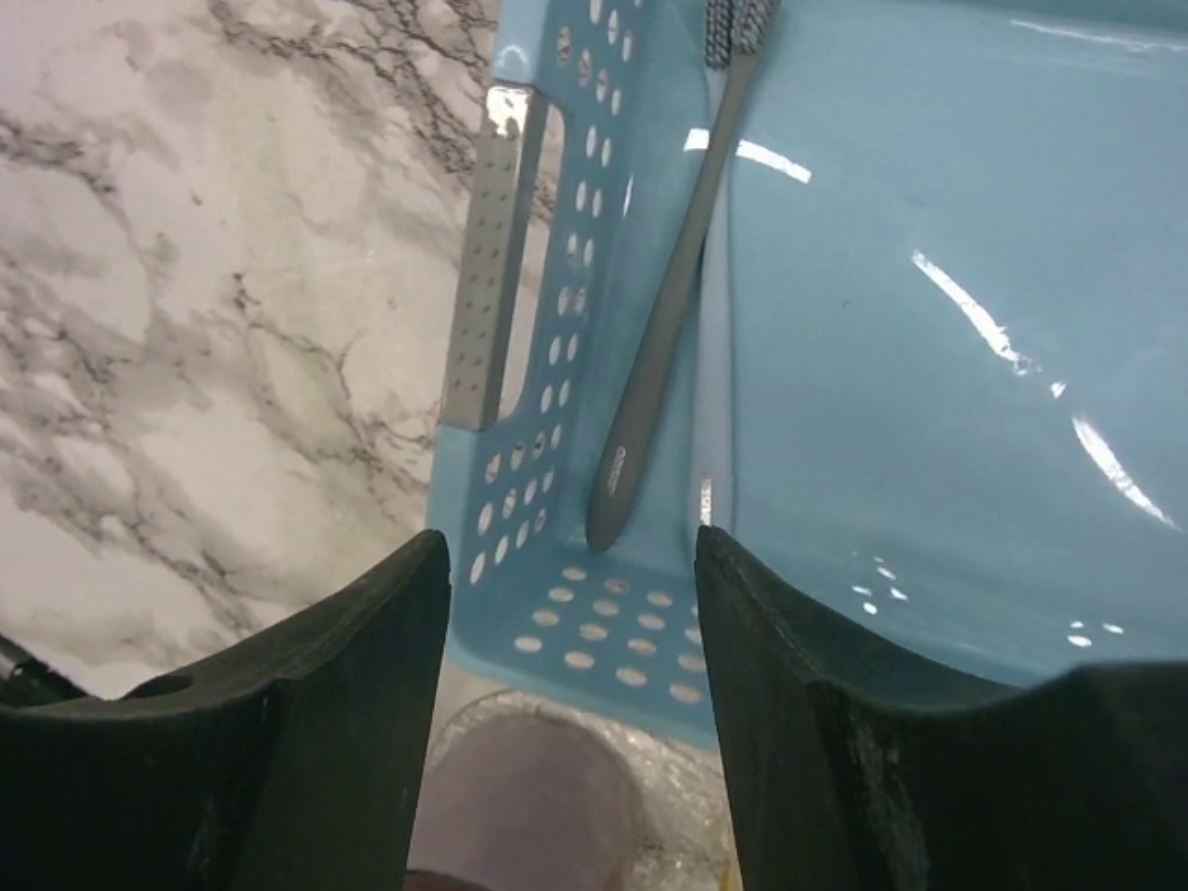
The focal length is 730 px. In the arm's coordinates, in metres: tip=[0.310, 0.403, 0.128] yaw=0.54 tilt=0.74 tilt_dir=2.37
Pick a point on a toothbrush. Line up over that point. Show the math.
Toothbrush: at (633, 427)
Spot straight below the gripper: (655, 459)
Gap right in the image ≈ -0.006 m
Gap up in the image ≈ 0.012 m
Image right, in the arm's axes = (cos(yaw), sin(yaw)) = (cos(0.54), sin(0.54)) = (0.858, 0.514)
Image up, in the arm's axes = (-sin(yaw), cos(yaw)) = (-0.514, 0.858)
Move = gap right · image right + gap up · image up = -0.006 · (0.858, 0.514) + 0.012 · (-0.514, 0.858) = (-0.011, 0.007) m
New position = tip + move = (0.310, 0.403) + (-0.011, 0.007) = (0.299, 0.410) m
Distance to move = √((-0.011)² + 0.007²) = 0.013 m
Already lined up (within 0.02 m)? 0.013 < 0.02, so yes
